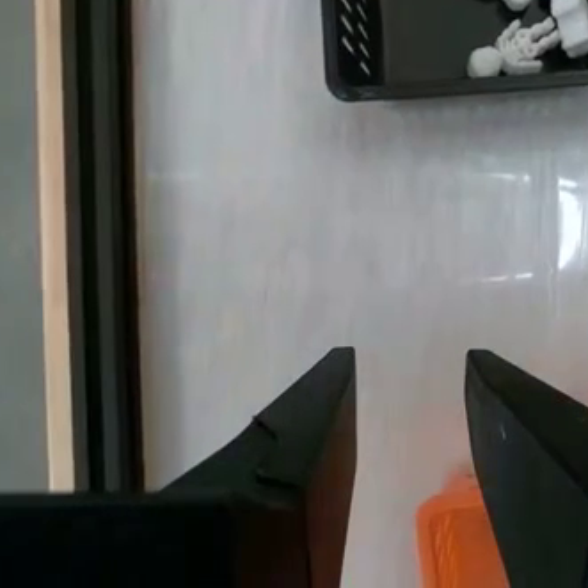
- Which way — right or left — should the gripper move to back off from the orange basket at pixel (459, 558)?
- Left
- To reach the orange basket at pixel (459, 558) in this image, which way should the black basket at pixel (409, 18) go vertically?
- Down
- Which way, right or left, should the black basket at pixel (409, 18) be shifted to be centred horizontally in the image?
- Left
